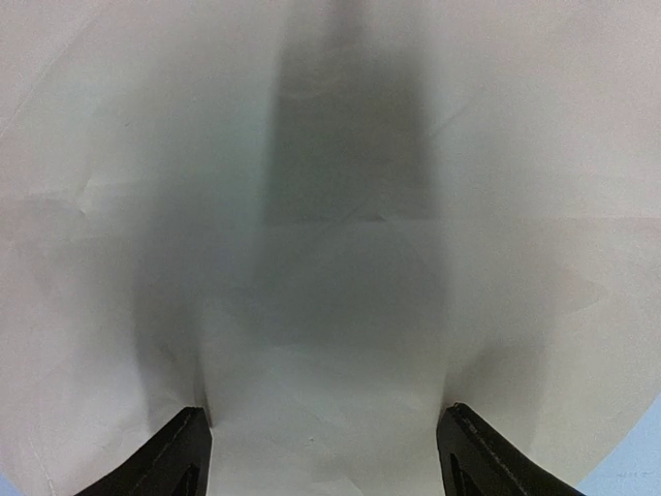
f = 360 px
Along the viewing direction, how far away is the surface at x=237, y=341? Use inches.
Answer:
Maybe 3.8 inches.
Please verify whether the lens is less than 8 inches from the surface at x=82, y=252.
Answer:
yes
Does the surface at x=341, y=296 sit beyond the 2.2 inches mark from the camera?
Answer:
yes
What's the as-the-crow-flies distance from the surface at x=183, y=224 to the surface at x=237, y=341? Use inches.
Answer:
~1.5 inches
What's the depth to the surface at x=475, y=194? Use inches.
Answer:
I'd estimate 3.7 inches.
what depth is the surface at x=183, y=224 at
Use inches.
Answer:
Around 3.9 inches.
